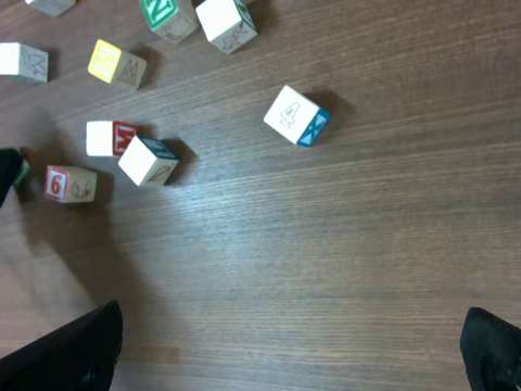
The image puts the cube at <149, 161> at a depth of 28.4 centimeters.
The block at <296, 117> measures 3.8 centimeters across.
From where the picture was taken, the block at <296, 117> is about 24.0 centimeters away.
